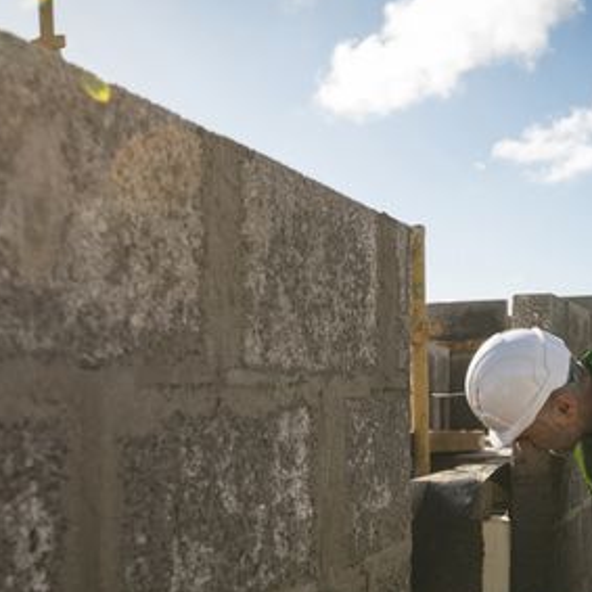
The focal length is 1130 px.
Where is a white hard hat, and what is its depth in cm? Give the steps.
Location: (515, 379)
Edges: (484, 423), (549, 333)
Size in pixels = √((549 - 484)² + (423 - 333)²) = 111 px
Real size ≈ 22.3 cm
Depth = focal length · real size / size in pixels = 1130 · 22.3 / 111 = 227.0 cm
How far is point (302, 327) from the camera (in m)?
1.529
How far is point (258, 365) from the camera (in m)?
1.436
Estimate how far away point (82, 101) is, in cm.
117.1
